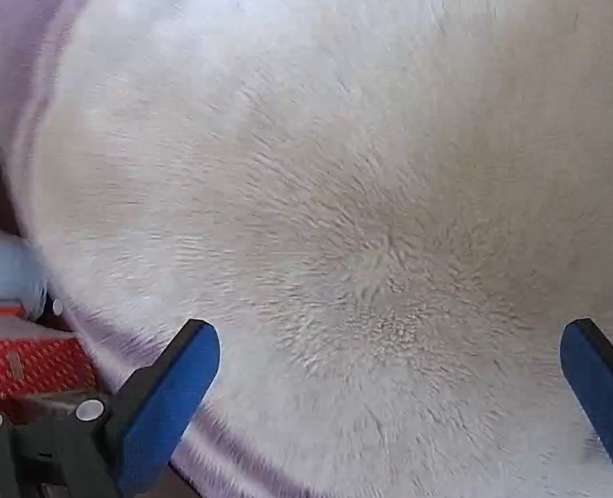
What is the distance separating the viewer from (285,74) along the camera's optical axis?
229mm

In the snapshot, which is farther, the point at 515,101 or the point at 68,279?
the point at 68,279

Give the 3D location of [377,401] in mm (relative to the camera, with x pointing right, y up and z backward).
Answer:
(34, -81, -209)

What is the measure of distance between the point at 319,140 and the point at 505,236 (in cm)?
11.2

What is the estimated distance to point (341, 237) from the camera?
21.6 cm

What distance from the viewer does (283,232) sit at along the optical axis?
8.91 inches

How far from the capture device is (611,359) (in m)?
0.076

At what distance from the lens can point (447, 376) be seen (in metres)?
0.198

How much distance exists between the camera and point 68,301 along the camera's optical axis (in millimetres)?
273

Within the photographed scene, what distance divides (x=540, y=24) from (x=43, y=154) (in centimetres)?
37.1

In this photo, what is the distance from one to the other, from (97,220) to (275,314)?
0.145 meters

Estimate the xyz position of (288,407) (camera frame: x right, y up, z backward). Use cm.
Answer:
(-1.3, -8.9, -22.3)

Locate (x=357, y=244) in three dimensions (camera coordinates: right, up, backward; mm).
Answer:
(26, 2, -213)

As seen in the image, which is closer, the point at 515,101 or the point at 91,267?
the point at 515,101

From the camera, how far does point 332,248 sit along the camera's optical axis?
0.217 metres

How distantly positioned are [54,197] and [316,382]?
9.25 inches

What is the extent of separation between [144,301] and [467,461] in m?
0.211

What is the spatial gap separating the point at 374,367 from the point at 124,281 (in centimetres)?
16.5

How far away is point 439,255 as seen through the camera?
7.92 inches

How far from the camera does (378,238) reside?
0.690 ft
